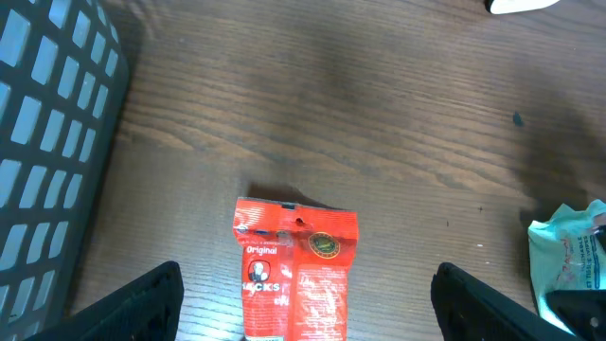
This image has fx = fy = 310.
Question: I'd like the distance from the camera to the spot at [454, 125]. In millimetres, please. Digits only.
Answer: 318

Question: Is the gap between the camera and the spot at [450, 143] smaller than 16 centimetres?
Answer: No

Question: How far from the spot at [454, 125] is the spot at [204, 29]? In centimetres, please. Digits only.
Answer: 27.7

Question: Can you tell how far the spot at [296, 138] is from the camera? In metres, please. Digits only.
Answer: 0.304

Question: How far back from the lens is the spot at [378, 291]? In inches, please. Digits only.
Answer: 11.3

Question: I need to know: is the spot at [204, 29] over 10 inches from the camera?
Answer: Yes

